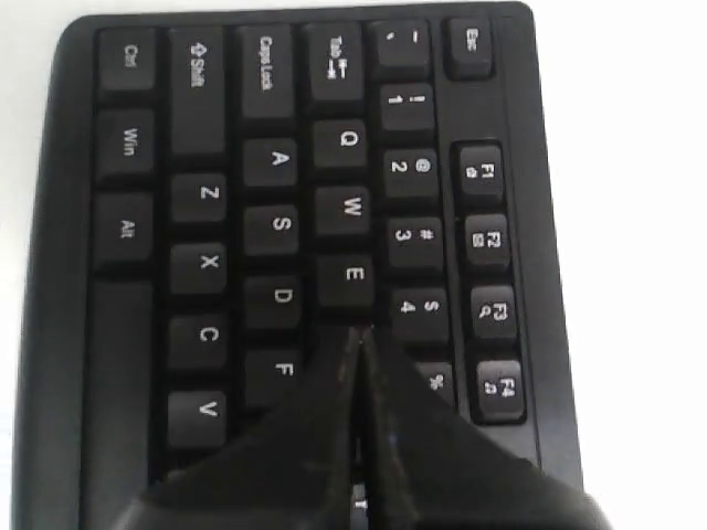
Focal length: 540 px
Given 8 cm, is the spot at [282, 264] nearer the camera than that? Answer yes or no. no
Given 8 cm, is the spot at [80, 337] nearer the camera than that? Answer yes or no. no
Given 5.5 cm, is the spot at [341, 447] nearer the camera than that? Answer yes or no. no
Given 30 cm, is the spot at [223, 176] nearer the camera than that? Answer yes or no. yes
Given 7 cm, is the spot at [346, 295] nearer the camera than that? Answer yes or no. no
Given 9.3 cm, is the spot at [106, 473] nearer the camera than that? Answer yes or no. no
